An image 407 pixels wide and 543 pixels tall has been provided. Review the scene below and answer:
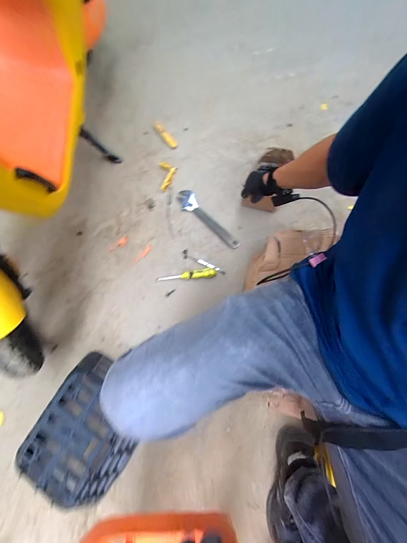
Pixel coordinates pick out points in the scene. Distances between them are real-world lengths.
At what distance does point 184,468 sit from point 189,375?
1.865ft

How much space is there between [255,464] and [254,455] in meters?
0.020

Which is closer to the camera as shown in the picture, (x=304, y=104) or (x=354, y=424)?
(x=354, y=424)

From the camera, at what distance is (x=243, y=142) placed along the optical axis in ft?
3.152

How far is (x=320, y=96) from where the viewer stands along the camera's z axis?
98.1 centimetres

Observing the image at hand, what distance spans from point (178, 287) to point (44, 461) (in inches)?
21.64

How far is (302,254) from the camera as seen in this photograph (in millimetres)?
617

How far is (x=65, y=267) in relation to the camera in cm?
80.9

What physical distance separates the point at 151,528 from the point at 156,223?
2.508 ft

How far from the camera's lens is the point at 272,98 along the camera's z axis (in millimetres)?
943

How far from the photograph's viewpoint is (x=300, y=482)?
1.701 feet

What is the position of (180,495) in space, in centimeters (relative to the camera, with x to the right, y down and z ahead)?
(-6.3, 60.9, 63.1)

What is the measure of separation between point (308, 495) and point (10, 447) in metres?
0.760

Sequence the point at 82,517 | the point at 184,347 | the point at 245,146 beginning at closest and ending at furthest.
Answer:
the point at 184,347 → the point at 82,517 → the point at 245,146

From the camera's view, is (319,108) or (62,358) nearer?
(62,358)

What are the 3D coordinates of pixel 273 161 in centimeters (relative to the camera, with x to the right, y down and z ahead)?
(26.4, -41.4, 87.2)

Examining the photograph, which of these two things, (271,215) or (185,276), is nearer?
(185,276)

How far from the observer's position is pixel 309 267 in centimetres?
41.3

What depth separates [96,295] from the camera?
78.9 cm

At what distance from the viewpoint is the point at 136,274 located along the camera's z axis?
0.806m

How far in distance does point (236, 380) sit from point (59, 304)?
69.8 cm

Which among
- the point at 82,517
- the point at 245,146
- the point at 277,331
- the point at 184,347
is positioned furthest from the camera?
the point at 245,146

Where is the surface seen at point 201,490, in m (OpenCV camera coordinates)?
(-0.005, 0.601, 0.639)
